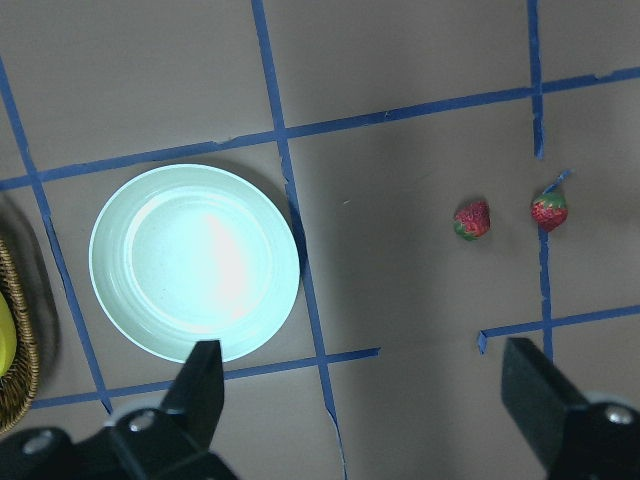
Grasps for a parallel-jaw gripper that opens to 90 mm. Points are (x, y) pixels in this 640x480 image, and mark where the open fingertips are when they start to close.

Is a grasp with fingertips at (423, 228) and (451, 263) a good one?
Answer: No

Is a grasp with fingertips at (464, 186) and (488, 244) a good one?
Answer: Yes

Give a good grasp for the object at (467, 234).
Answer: [[456, 199], [484, 236]]

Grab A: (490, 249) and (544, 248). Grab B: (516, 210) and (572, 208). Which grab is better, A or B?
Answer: B

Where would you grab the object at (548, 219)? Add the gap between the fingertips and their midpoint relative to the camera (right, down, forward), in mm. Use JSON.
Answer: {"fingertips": [[530, 235], [560, 182]], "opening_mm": 56, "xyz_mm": [209, -27, 449]}

